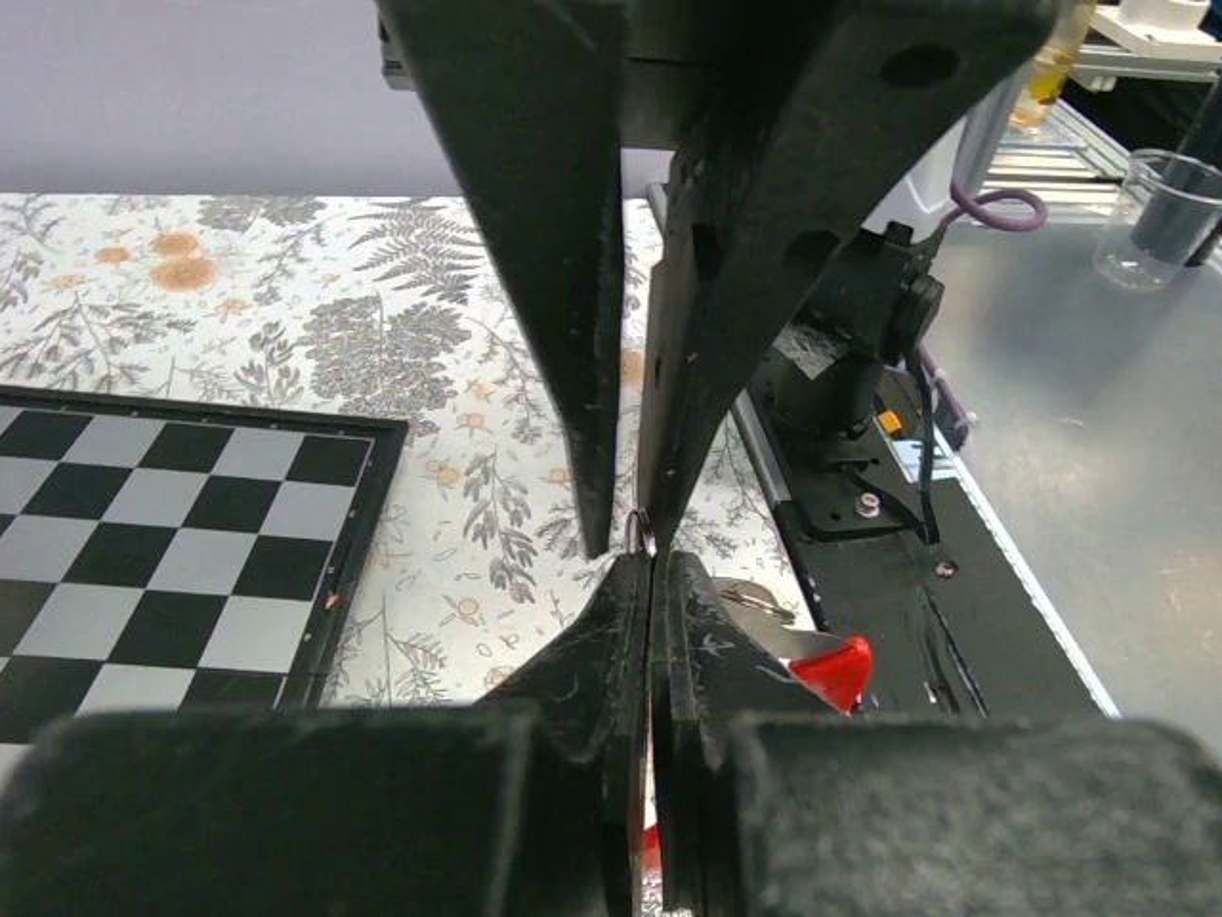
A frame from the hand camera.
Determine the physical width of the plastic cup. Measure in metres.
0.077 m
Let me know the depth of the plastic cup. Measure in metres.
0.647 m
